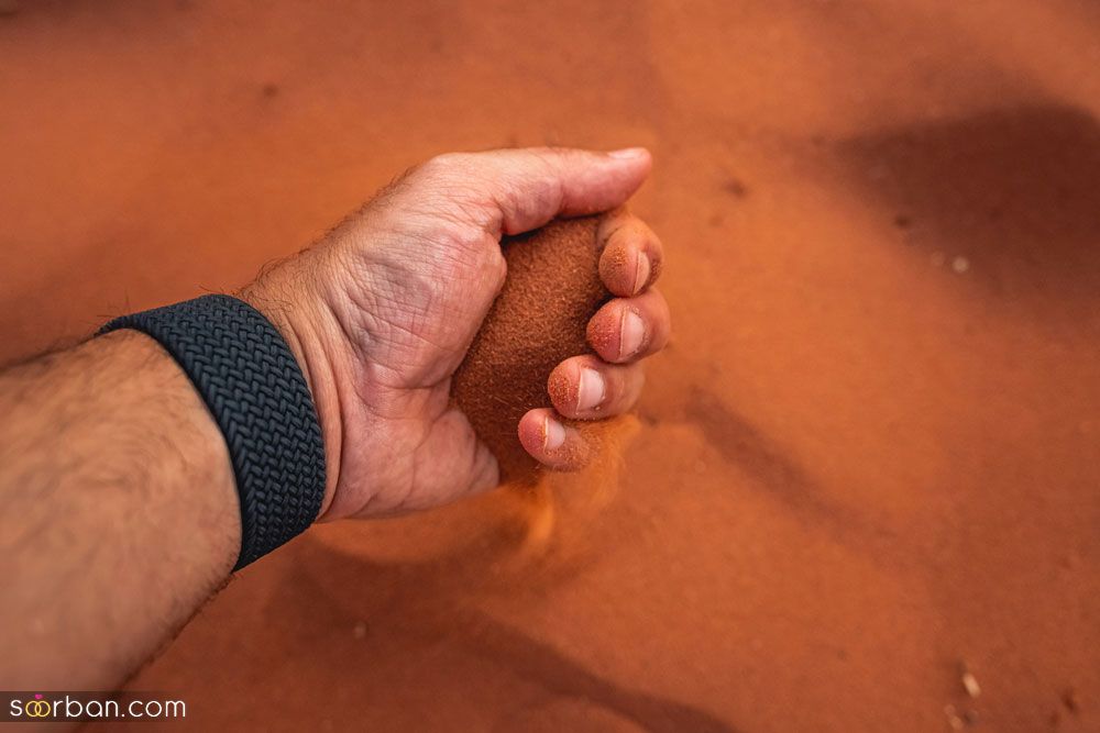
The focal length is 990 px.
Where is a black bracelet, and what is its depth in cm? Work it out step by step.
Location: (249, 410)
Opposite edges: (196, 298), (304, 529)
Apparent size = √((304 − 196)² + (529 − 298)²) = 255 px
Physical size ≈ 6.5 cm
Depth = focal length × physical size / apparent size = 990 × 6.5 / 255 = 25.2 cm
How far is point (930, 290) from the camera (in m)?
0.352
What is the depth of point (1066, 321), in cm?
34.7
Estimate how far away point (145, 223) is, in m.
0.364
